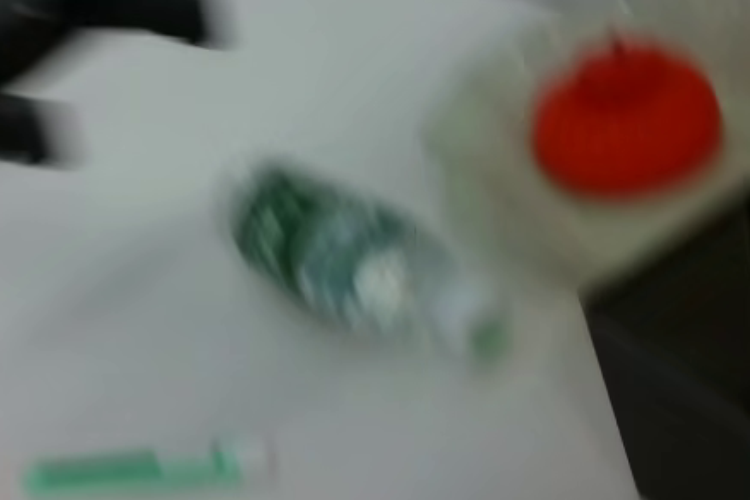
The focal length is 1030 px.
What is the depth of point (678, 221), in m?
0.472
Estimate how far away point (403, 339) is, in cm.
47.8
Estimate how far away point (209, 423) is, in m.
0.479
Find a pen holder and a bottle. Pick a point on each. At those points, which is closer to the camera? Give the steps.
Pen holder: at (725, 338), depth ≈ 28.9 cm
Bottle: at (341, 252), depth ≈ 46.2 cm
Compare the depths: 28.9 < 46.2
Closer to the camera: pen holder
